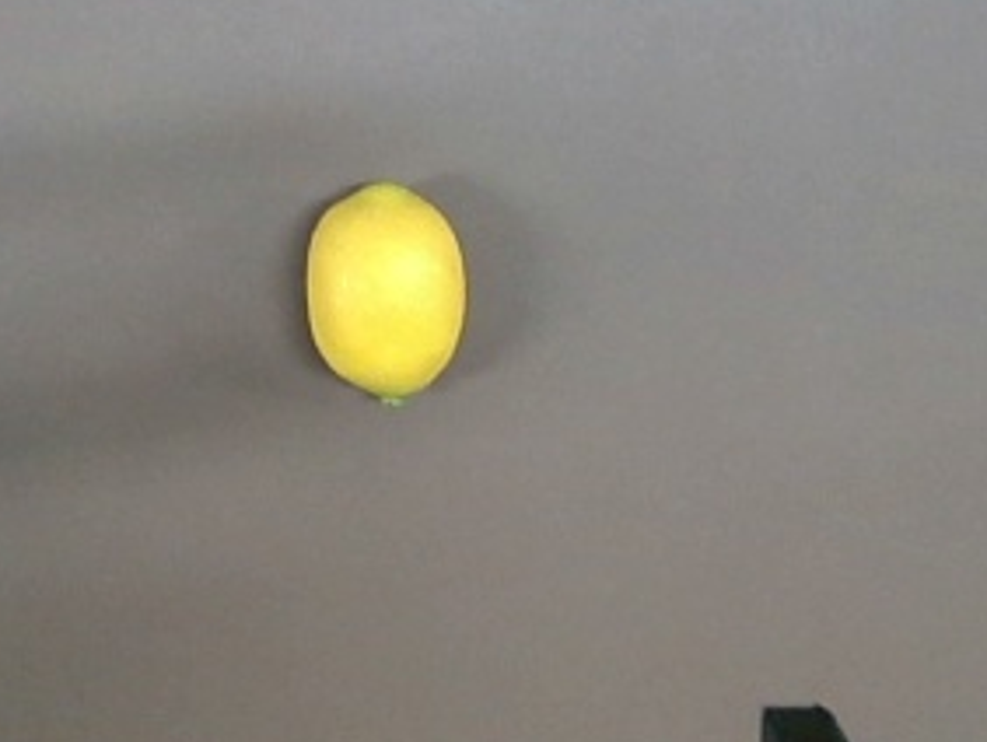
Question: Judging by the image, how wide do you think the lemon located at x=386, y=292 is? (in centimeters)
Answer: 6.4 centimeters

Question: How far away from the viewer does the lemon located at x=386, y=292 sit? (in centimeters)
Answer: 50.9 centimeters

